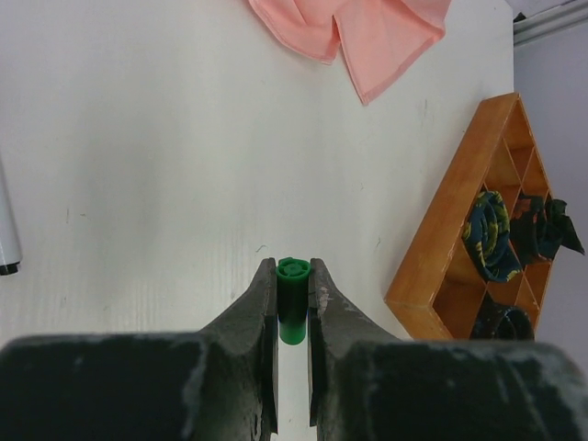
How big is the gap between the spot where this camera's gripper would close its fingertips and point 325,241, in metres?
0.155

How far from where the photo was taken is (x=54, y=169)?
17.9cm

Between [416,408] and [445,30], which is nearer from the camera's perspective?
[416,408]

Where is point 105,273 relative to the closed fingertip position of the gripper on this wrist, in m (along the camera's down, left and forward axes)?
(0.010, 0.103, 0.044)

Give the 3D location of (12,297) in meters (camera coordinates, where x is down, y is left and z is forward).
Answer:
(0.036, 0.135, 0.167)

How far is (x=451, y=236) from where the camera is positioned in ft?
1.177

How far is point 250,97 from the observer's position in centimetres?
25.6

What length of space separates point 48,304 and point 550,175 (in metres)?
0.710

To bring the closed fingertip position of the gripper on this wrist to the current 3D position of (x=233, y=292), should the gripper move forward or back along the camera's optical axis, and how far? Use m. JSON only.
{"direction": "forward", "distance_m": 0.095}

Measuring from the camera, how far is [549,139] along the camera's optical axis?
608 mm

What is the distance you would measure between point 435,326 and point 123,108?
1.017 feet

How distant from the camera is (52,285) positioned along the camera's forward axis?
177 mm

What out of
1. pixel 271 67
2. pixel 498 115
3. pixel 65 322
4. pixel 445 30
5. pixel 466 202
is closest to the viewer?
pixel 65 322

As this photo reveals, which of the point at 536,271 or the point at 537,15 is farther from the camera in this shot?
the point at 537,15

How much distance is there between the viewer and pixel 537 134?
2.046 ft

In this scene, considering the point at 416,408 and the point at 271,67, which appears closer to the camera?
the point at 416,408

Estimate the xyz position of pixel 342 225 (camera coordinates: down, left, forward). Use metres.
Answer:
(0.005, -0.038, 0.316)

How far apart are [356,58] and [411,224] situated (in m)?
0.178

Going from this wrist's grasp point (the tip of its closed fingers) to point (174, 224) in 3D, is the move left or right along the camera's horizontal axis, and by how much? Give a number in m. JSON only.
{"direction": "left", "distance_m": 0.074}

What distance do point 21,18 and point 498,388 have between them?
0.235 metres

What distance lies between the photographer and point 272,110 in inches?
10.58

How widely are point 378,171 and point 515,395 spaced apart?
0.333 m

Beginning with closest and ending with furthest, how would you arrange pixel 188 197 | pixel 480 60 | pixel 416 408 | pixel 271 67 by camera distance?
pixel 416 408
pixel 188 197
pixel 271 67
pixel 480 60

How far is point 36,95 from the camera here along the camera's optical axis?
0.573 ft

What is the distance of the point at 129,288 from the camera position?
20.1 cm

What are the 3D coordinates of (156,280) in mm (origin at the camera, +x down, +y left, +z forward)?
(36, 84, 211)

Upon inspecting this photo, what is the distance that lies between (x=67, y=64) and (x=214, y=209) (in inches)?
4.36
